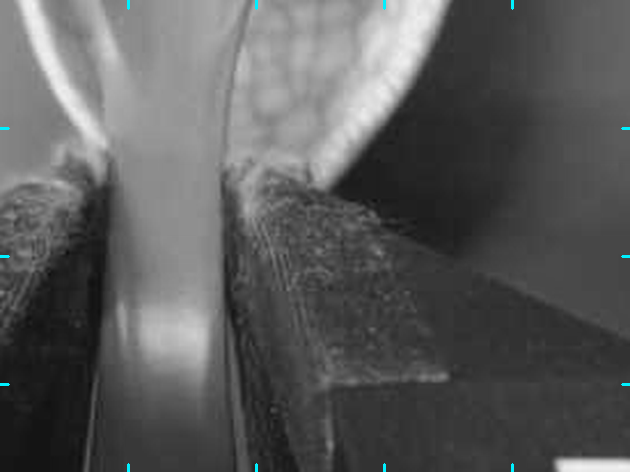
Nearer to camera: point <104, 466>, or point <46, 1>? point <104, 466>
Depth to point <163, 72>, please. 17.0 cm
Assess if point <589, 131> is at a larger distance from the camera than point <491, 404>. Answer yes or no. yes
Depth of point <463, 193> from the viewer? 21.6 cm
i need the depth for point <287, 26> 21.4 cm
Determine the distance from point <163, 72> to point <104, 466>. 4.6 cm
